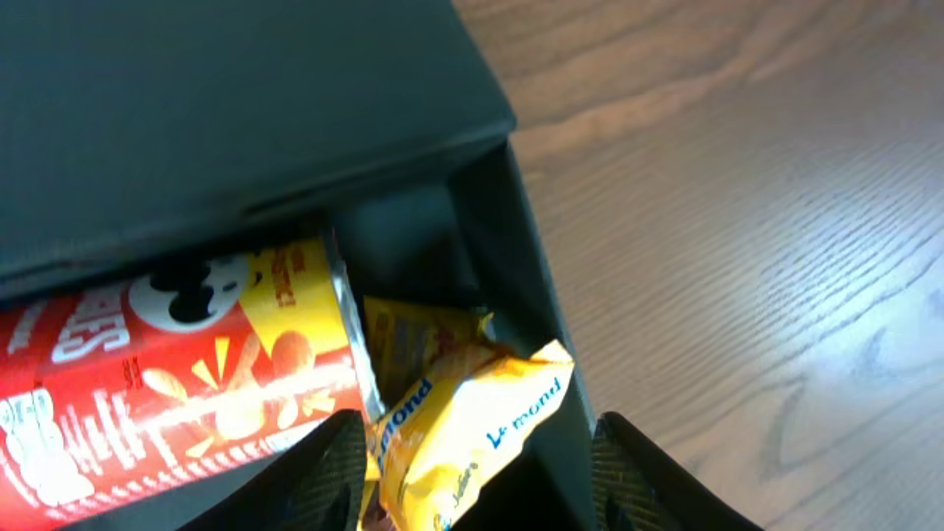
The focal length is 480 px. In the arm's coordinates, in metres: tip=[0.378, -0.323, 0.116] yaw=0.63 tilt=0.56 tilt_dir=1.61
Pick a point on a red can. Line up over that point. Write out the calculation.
Red can: pixel (179, 369)
Going straight down, the gripper lands at: (411, 372)
Offset right in the image ≈ -0.062 m
Offset up in the image ≈ 0.006 m
Image right, in the arm's axes = (cos(yaw), sin(yaw)) = (cos(0.63), sin(0.63)) = (0.808, 0.589)
Image up, in the arm's axes = (-sin(yaw), cos(yaw)) = (-0.589, 0.808)
Move = offset right · image right + offset up · image up = -0.062 · (0.808, 0.589) + 0.006 · (-0.589, 0.808) = (-0.054, -0.032) m
Target = tip + move = (0.378, -0.323) + (-0.054, -0.032) = (0.324, -0.355) m
Distance to move = √((-0.054)² + (-0.032)²) = 0.063 m
Lined up already (within 0.02 m)? 0.063 ≥ 0.02, so no
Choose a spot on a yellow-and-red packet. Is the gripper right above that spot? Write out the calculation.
Yellow-and-red packet: pixel (444, 441)
Going straight down, the gripper lands at: (411, 372)
Offset right in the image ≈ 0.007 m
Offset up in the image ≈ -0.016 m
Image right, in the arm's axes = (cos(yaw), sin(yaw)) = (cos(0.63), sin(0.63)) = (0.808, 0.589)
Image up, in the arm's axes = (-sin(yaw), cos(yaw)) = (-0.589, 0.808)
Move = offset right · image right + offset up · image up = 0.007 · (0.808, 0.589) + (-0.016) · (-0.589, 0.808) = (0.015, -0.009) m
Target = tip + move = (0.378, -0.323) + (0.015, -0.009) = (0.393, -0.332) m
Distance to move = √(0.015² + (-0.009)²) = 0.017 m
Lined up (within 0.02 m)? 0.017 < 0.02, so yes
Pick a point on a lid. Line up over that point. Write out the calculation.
Lid: pixel (192, 109)
Going straight down, the gripper lands at: (411, 372)
Offset right in the image ≈ -0.060 m
Offset up in the image ≈ 0.074 m
Image right, in the arm's axes = (cos(yaw), sin(yaw)) = (cos(0.63), sin(0.63)) = (0.808, 0.589)
Image up, in the arm's axes = (-sin(yaw), cos(yaw)) = (-0.589, 0.808)
Move = offset right · image right + offset up · image up = -0.060 · (0.808, 0.589) + 0.074 · (-0.589, 0.808) = (-0.092, 0.024) m
Target = tip + move = (0.378, -0.323) + (-0.092, 0.024) = (0.286, -0.299) m
Distance to move = √((-0.092)² + 0.024²) = 0.095 m
Lined up already (within 0.02 m)? 0.095 ≥ 0.02, so no
